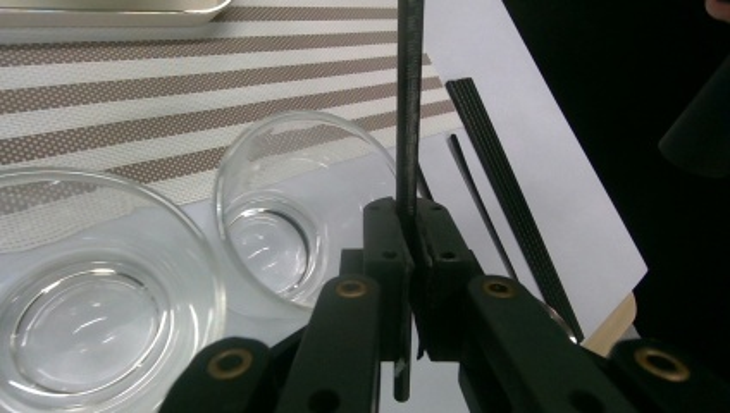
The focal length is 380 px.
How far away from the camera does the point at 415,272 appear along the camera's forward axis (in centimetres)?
8.9

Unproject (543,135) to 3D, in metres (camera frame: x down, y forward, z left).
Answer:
(-0.073, 0.373, -0.178)

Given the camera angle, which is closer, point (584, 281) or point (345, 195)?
point (345, 195)

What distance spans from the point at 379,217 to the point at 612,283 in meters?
0.347

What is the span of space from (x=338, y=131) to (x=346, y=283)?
0.597ft

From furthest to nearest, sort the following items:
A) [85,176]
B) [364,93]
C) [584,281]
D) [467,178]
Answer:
[584,281] > [467,178] > [364,93] > [85,176]

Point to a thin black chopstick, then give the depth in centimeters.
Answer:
(410, 110), 9.2 centimeters

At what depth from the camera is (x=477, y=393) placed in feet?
0.232

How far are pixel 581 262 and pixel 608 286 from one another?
42 mm

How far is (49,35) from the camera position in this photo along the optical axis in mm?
177

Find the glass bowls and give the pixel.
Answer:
(93, 291)

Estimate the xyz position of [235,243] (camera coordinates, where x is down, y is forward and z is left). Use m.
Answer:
(0.019, 0.191, 0.067)

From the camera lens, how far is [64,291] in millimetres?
151

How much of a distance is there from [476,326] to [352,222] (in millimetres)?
164

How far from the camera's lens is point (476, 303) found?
0.069 m

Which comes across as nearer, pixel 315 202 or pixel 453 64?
pixel 315 202

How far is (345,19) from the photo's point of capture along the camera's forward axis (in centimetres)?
28.2

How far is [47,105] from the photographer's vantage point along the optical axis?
16.8 centimetres

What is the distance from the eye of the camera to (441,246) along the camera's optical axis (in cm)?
8.4
